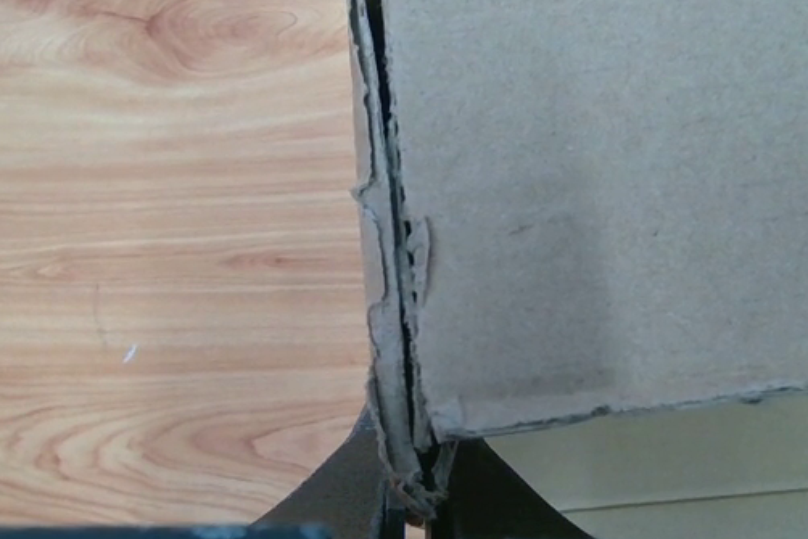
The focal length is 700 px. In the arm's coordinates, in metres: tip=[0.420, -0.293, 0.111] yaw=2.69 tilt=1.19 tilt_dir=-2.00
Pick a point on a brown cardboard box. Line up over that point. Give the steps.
Brown cardboard box: pixel (726, 192)
Where the gripper would land: (418, 396)
Error right in the image ≈ 0.037 m
Error up in the image ≈ 0.007 m
Image right, in the arm's axes = (cos(yaw), sin(yaw)) = (cos(2.69), sin(2.69)) = (-0.900, 0.436)
Image up, in the arm's axes = (-sin(yaw), cos(yaw)) = (-0.436, -0.900)
Move = error right · image right + error up · image up = 0.037 · (-0.900, 0.436) + 0.007 · (-0.436, -0.900) = (-0.036, 0.010) m
Goal = tip + move = (0.420, -0.293) + (-0.036, 0.010) = (0.384, -0.283) m
Distance to move = √((-0.036)² + 0.010²) = 0.037 m
Already lined up (within 0.02 m)? 0.037 ≥ 0.02, so no
